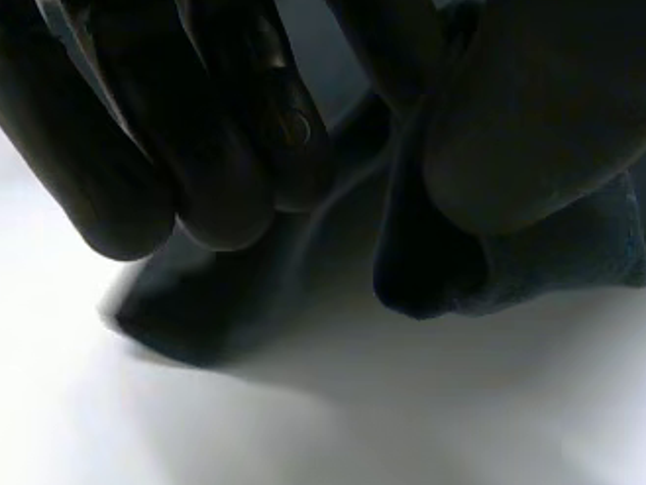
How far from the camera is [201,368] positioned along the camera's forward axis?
0.38 m

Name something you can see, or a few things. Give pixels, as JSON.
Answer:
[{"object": "garment", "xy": [546, 242]}]

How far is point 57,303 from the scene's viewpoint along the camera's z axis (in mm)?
438

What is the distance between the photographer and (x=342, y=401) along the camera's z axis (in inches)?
13.52

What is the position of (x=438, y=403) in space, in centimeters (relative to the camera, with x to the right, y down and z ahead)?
(5.0, 6.9, 33.0)

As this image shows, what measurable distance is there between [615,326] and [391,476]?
0.12m

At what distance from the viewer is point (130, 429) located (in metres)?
0.36

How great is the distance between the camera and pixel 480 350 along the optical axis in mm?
343

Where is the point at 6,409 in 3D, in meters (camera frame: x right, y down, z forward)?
(-0.163, 0.086, 0.393)

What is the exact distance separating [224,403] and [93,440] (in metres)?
0.07

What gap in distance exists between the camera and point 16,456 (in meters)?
0.37

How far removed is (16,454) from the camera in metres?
0.37

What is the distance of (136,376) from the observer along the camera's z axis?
1.265 feet
